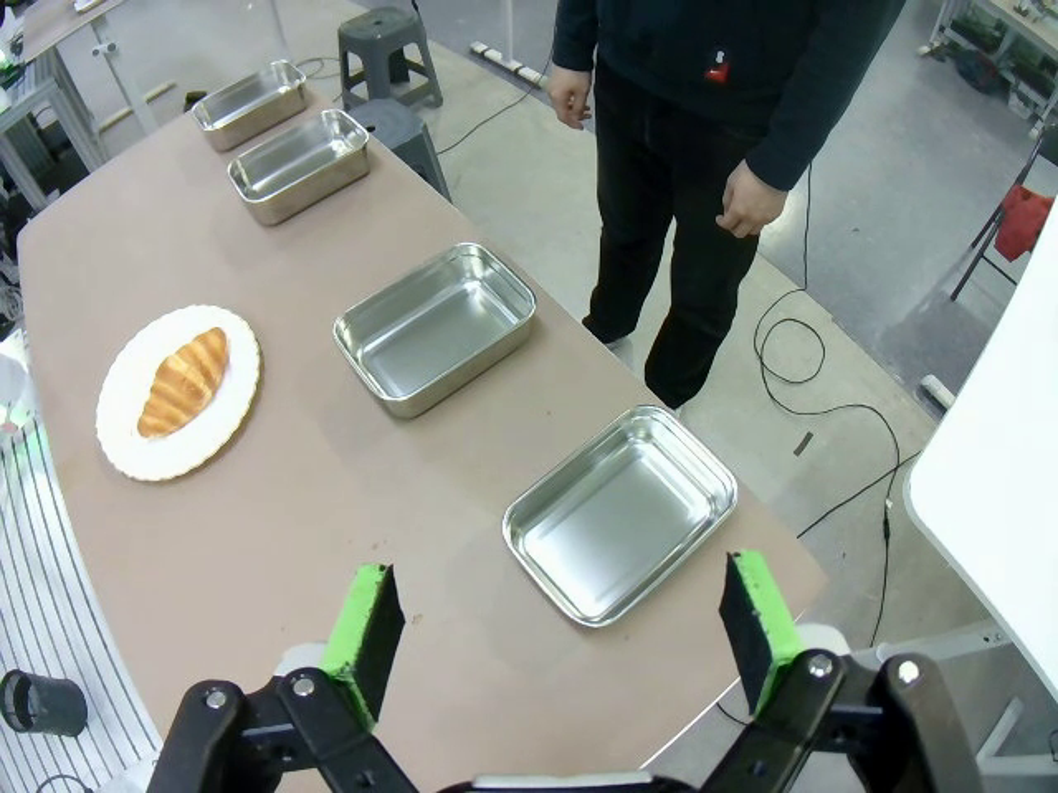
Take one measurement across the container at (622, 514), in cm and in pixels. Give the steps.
Physical size: about 18.8 cm
Edge pixels: (537, 584), (704, 446)
Apparent size = sqrt((704 - 537)^2 + (584 - 446)^2) = 217 px
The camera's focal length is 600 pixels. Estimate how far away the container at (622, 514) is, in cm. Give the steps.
Distance = focal length * physical size / apparent size = 600 * 18.8 / 217 = 52.0 cm
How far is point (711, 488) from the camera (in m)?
0.52
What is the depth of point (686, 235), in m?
1.01
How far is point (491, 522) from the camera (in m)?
0.54
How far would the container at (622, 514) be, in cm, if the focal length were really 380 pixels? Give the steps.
Distance = focal length * physical size / apparent size = 380 * 18.8 / 217 = 32.9 cm
